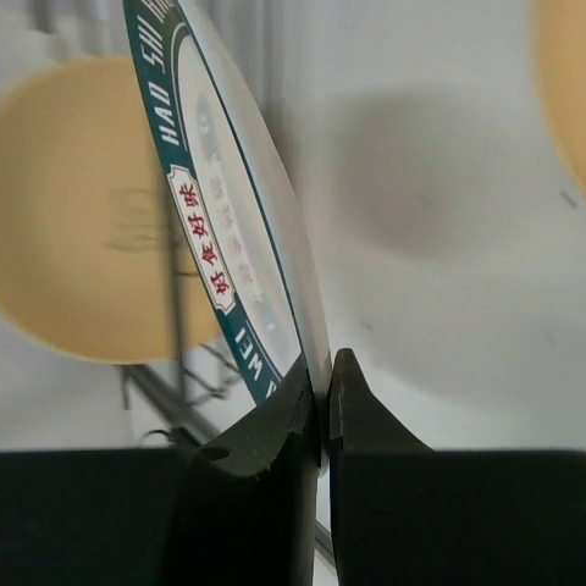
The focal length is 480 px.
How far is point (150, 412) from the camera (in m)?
0.76
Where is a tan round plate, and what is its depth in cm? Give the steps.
Pixel: (60, 228)
Edges: (48, 72), (70, 353)
Size in the image = √((70 - 48)² + (353 - 72)²) = 282 px
Actual size ≈ 17.1 cm
Distance = focal length · actual size / size in the image = 480 · 17.1 / 282 = 29.1 cm
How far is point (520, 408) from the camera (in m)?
0.24
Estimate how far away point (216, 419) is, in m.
0.56
